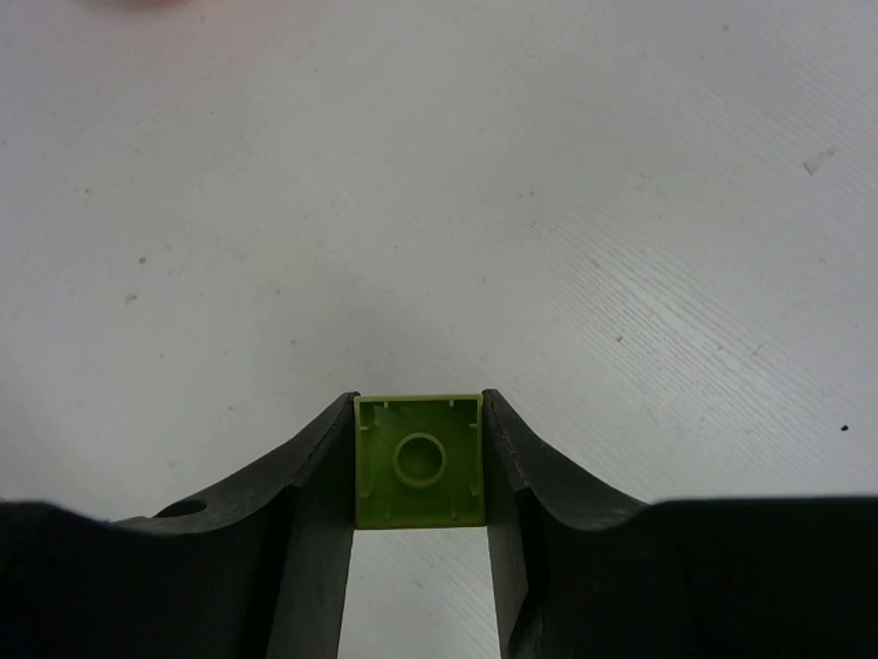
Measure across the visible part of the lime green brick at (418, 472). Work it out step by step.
Actual size ≈ 3.1 cm
Edges: (417, 397), (420, 527)
Size in the image = √((420 − 417)² + (527 − 397)²) = 130 px
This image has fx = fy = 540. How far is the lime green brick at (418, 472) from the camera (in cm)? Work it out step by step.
Depth = focal length × actual size ÷ size in the image = 540 × 3.1 ÷ 130 = 12.9 cm
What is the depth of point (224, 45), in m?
0.368
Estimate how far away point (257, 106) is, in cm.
36.3
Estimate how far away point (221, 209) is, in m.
0.366
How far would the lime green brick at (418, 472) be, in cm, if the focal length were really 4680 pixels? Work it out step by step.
Depth = focal length × actual size ÷ size in the image = 4680 × 3.1 ÷ 130 = 111.6 cm
